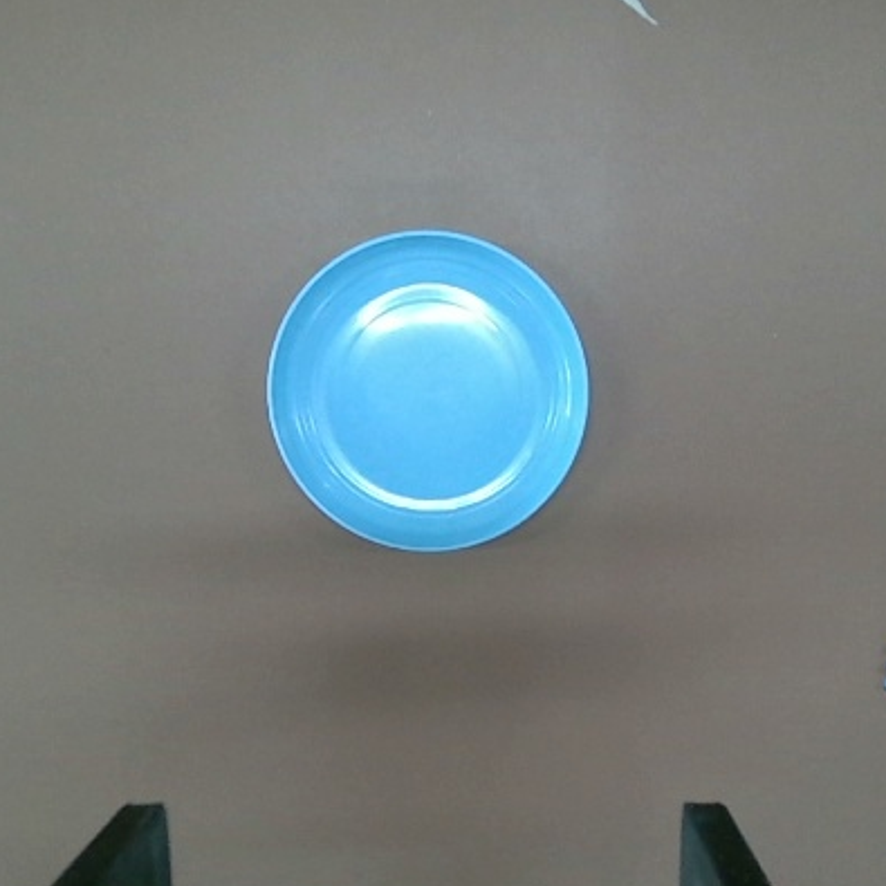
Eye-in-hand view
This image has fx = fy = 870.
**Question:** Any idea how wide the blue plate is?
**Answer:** roughly 197 mm

